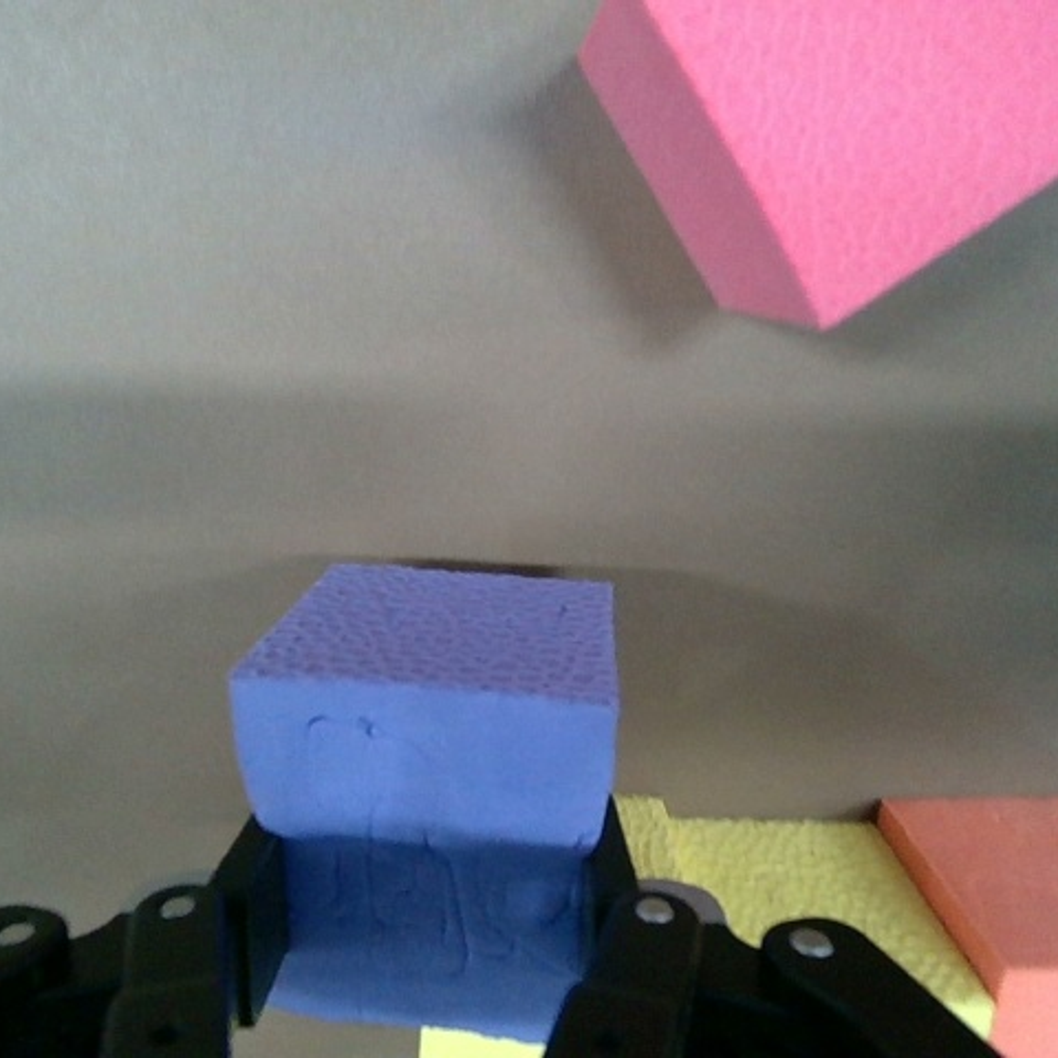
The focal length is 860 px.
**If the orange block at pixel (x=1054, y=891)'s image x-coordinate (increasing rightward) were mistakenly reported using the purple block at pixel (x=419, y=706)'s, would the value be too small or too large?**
too small

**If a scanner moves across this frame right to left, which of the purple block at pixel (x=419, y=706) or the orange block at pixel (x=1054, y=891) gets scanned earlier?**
the orange block

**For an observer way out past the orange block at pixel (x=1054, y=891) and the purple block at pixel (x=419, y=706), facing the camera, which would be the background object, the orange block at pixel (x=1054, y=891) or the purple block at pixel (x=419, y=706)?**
the purple block

